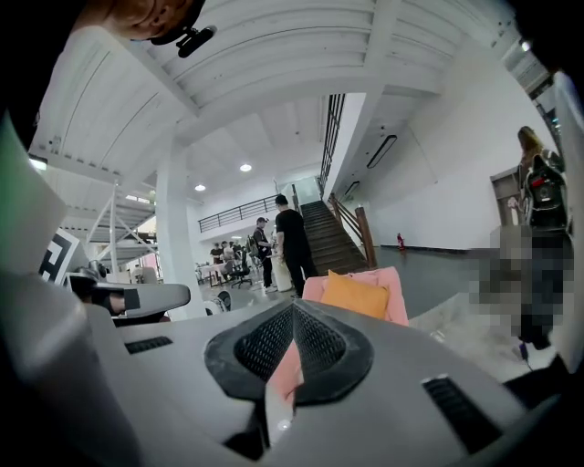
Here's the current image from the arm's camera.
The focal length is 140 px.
Q1. So which is further, the spot at pixel 335,285 or the spot at pixel 236,295? Format: JSON
A1. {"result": "spot at pixel 236,295"}

Q2. What distance is the spot at pixel 336,224 from the camera at in metres? No need to be exact. Format: JSON
A2. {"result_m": 4.2}

Q3. In the actual world, the spot at pixel 337,241 is how far from the spot at pixel 236,295 in metres? No need to be exact. Format: JSON
A3. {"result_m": 2.8}

